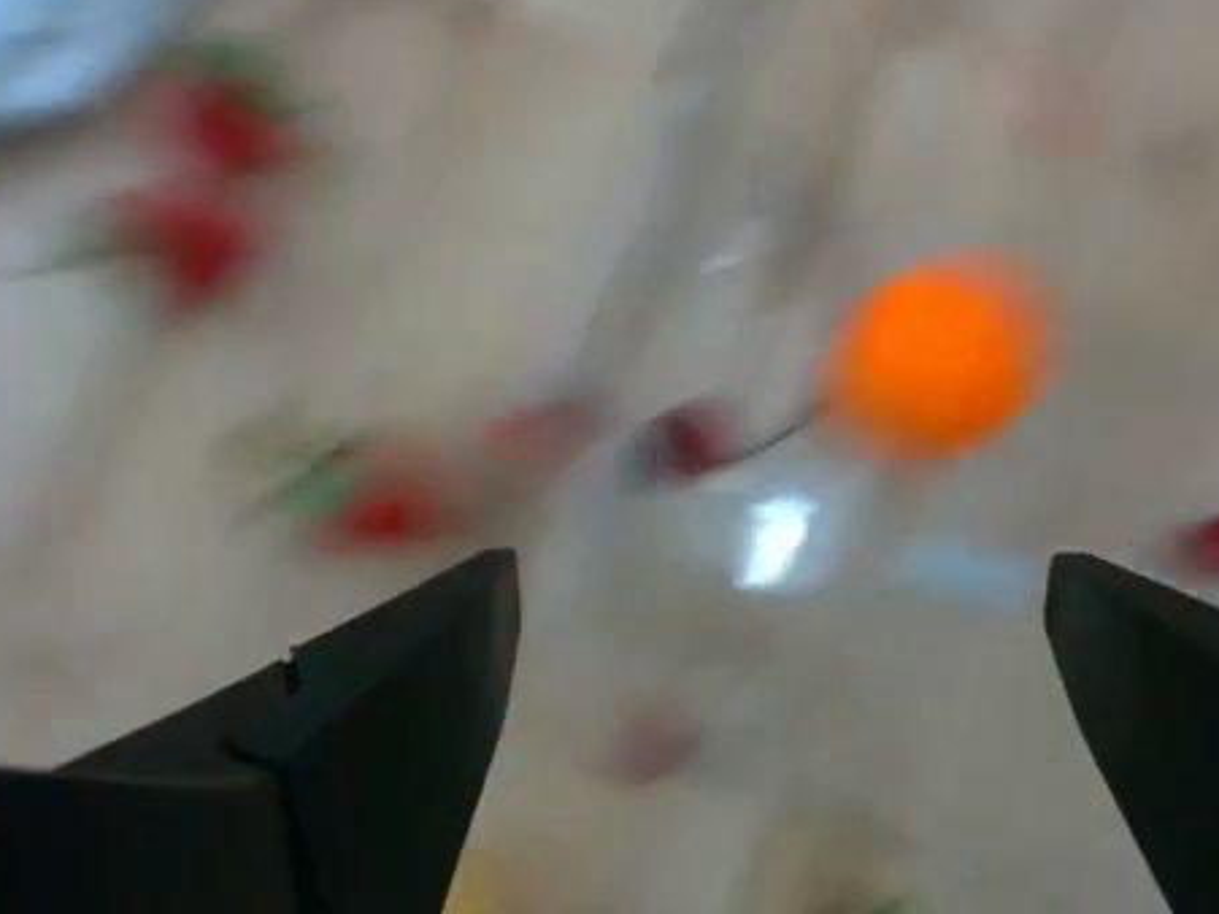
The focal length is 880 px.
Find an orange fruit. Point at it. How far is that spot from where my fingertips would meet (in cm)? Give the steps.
Where the fingertips would meet: at (788, 597), depth ≈ 11.0 cm
Orange fruit: at (931, 374), depth ≈ 24.3 cm
Ahead = object depth - fingertip depth = 24.3 - 11.0 = 13.3 cm
Right of the fingertips ≈ 5.2 cm
Down from the fingertips ≈ -3.8 cm
Total distance = √(ahead² + right² + down²) = √(13.3² + 5.2² + (-3.8)²) = 14.8 cm
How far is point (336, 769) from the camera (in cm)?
6.4
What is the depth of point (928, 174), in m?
0.304
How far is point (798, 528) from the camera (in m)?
0.276
